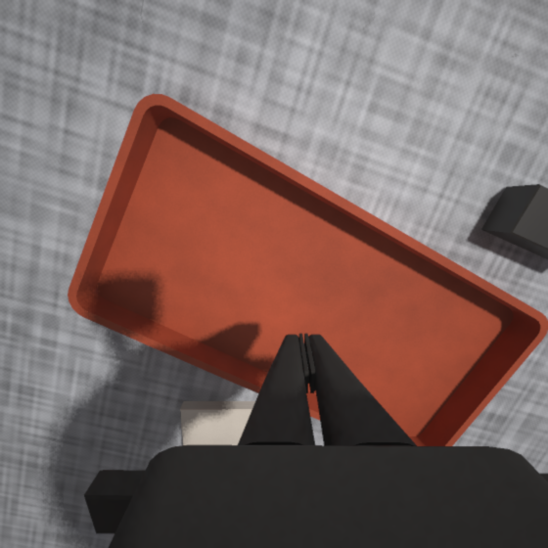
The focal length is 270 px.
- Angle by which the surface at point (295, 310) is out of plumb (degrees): 90°
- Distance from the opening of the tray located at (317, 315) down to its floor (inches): 0.8 in
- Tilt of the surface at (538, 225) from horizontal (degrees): 0°
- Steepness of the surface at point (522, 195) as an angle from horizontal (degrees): 90°
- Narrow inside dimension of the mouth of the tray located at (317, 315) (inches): 4.8 in
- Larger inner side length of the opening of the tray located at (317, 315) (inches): 10.4 in
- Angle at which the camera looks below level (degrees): 75°
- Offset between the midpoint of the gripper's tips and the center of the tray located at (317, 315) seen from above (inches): 0.6 in
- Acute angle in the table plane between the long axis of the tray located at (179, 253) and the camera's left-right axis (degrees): 28°
